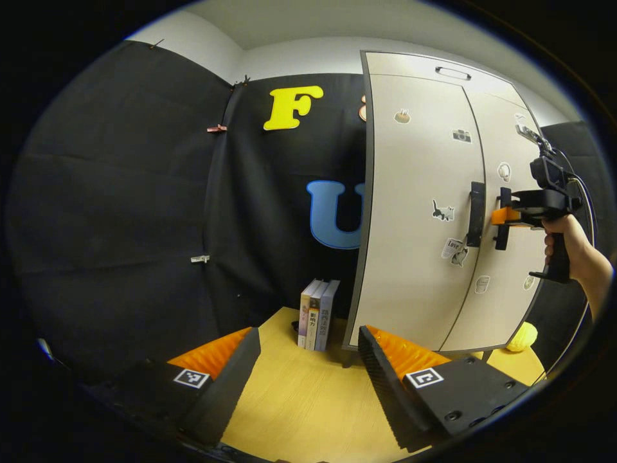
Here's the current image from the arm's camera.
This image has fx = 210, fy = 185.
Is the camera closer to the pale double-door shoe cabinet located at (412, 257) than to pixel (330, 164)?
yes

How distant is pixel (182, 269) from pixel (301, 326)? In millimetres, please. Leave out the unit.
547

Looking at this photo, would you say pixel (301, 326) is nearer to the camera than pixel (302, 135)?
yes

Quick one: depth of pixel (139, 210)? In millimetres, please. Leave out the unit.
536

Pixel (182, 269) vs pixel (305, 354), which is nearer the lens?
pixel (305, 354)

